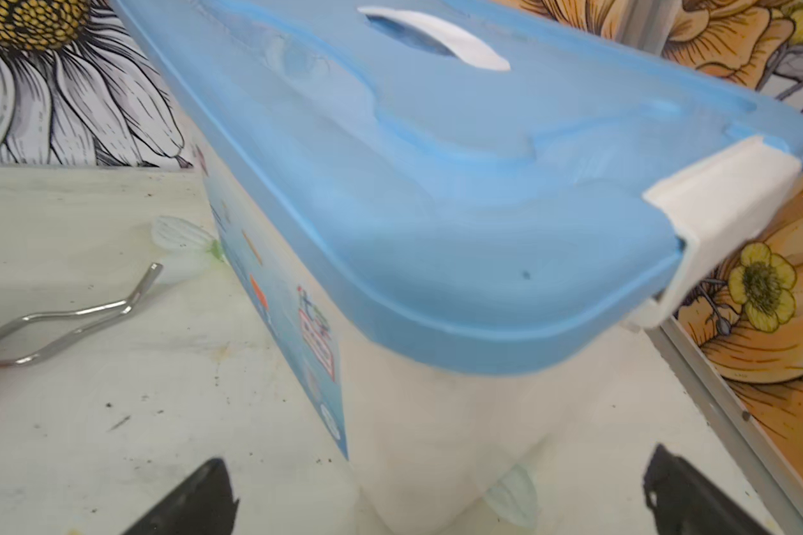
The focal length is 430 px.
* **the blue-lidded white box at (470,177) distance (gripper tips) (cm):** 6.7
